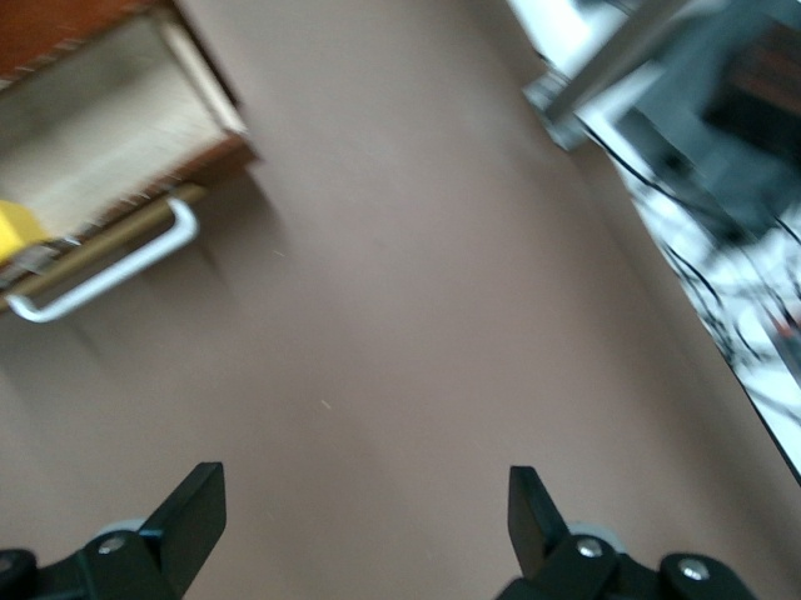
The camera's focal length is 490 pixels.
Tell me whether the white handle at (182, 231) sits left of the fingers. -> Yes
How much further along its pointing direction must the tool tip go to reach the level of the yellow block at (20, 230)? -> 24.5 centimeters or so.
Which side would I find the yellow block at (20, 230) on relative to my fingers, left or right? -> Going by the photo, left.
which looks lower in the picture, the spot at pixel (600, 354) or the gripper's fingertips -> The gripper's fingertips are lower in the picture.
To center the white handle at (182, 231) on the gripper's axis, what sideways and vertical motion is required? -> It's 18.3 centimeters to the left and 9.1 centimeters up in the gripper's frame.
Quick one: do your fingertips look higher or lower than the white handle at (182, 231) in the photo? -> The fingertips are lower in the photo.
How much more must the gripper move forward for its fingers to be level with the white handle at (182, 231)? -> 27.7 centimeters more.
